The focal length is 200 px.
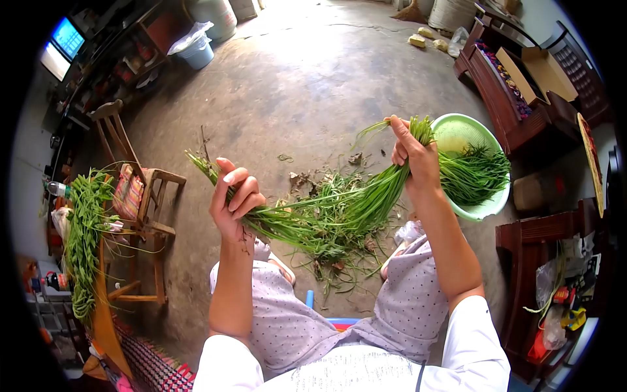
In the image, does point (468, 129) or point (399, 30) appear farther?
point (399, 30)

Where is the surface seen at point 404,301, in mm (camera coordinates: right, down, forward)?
(202, 239, 384)

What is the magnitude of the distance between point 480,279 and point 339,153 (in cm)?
75.7

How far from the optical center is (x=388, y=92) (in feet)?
3.091

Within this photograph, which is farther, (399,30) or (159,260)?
(399,30)

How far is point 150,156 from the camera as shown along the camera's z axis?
41.00 inches

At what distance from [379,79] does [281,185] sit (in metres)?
0.804

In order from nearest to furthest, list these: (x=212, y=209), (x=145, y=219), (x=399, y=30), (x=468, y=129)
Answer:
(x=212, y=209)
(x=468, y=129)
(x=145, y=219)
(x=399, y=30)

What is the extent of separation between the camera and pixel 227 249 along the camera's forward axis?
286 millimetres

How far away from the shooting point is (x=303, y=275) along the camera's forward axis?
31.51 inches

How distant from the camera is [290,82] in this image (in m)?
1.017

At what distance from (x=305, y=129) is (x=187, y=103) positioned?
0.925 m

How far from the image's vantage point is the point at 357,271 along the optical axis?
78.8cm

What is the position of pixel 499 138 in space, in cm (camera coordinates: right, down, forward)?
(97.1, -30.5, 69.7)

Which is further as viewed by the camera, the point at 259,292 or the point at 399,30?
the point at 399,30

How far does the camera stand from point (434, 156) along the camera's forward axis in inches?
9.76

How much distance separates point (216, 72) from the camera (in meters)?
1.135

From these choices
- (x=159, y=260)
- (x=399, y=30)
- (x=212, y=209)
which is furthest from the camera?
(x=399, y=30)

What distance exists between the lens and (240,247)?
11.25 inches

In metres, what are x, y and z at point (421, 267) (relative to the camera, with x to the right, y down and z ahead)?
(0.225, 0.151, 0.366)

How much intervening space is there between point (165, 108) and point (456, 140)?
1812mm

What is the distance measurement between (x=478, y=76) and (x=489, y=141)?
27.10 inches

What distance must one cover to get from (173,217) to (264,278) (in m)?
0.869
